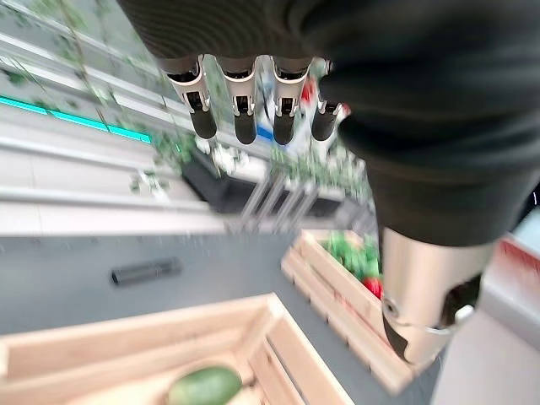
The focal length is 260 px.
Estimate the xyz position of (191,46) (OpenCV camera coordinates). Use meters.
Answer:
(-0.024, -0.049, 0.077)

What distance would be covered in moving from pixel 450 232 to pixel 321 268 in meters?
0.65

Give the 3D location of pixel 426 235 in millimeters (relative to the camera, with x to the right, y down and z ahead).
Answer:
(43, 5, 76)

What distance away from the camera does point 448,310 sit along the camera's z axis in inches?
3.49

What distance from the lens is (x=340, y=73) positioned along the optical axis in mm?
59

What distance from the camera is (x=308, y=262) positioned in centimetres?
73.5

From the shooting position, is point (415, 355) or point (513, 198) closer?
point (513, 198)

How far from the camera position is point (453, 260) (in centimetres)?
7.7

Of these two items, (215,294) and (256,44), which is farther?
(215,294)

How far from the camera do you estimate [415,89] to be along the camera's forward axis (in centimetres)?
4.9

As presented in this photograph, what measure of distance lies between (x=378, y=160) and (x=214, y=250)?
67.7cm

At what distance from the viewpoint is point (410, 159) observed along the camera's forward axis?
2.36 inches

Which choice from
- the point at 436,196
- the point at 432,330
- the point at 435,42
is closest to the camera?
the point at 435,42

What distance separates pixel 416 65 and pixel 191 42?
60mm

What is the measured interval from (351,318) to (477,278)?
24.10 inches

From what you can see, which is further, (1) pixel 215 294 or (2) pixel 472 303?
(1) pixel 215 294

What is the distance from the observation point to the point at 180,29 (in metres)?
0.07

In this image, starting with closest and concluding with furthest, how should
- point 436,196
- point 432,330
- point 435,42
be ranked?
point 435,42
point 436,196
point 432,330

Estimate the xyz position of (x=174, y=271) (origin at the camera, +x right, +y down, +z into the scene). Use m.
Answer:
(-0.223, 0.119, 0.580)

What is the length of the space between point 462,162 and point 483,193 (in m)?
0.01

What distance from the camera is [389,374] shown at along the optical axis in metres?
0.58

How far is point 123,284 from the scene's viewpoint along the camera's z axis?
1.610 ft
